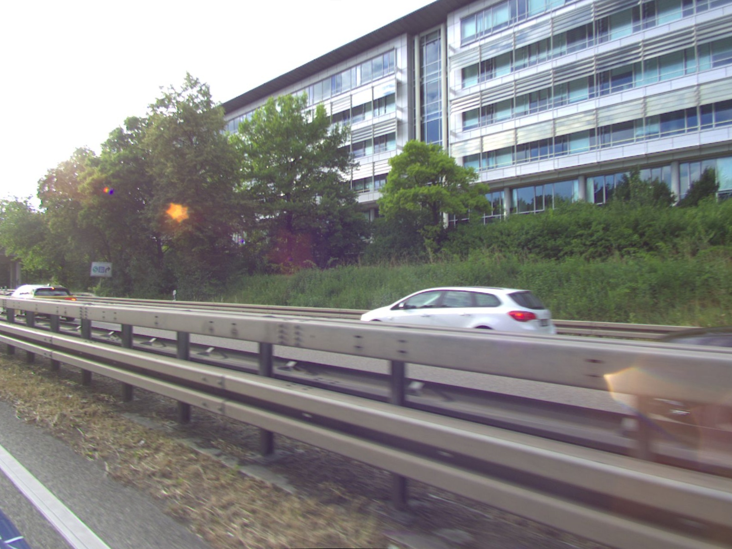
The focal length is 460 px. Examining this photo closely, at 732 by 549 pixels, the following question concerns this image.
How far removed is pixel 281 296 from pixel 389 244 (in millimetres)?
8391

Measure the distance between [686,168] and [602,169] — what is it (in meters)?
4.80

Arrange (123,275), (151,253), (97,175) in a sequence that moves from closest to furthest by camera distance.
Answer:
(97,175)
(151,253)
(123,275)

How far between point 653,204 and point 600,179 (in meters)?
13.3

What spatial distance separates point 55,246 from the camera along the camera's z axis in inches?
1532

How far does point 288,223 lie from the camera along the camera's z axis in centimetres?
3476

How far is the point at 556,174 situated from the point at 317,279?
1964 cm

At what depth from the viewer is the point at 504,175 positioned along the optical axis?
35.1 metres

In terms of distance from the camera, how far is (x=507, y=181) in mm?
34838

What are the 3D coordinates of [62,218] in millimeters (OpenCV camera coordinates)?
(-24402, -4393, 35343)

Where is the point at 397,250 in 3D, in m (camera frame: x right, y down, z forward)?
(1.91, -1.47, 28.40)

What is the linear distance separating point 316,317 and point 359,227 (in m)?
16.1

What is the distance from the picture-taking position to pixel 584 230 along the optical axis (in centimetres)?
2118

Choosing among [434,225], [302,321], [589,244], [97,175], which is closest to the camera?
[302,321]

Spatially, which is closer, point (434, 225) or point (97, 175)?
point (434, 225)

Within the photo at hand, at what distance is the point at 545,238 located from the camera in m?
21.4

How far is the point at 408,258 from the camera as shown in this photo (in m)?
28.0

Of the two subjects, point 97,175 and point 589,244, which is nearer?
point 589,244

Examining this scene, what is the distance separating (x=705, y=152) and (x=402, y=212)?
17.7 metres

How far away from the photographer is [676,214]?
19.4 meters

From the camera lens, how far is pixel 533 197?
34551 millimetres

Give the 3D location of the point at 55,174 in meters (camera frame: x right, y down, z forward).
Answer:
(-24.00, -7.51, 33.86)

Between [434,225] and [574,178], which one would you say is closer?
[434,225]
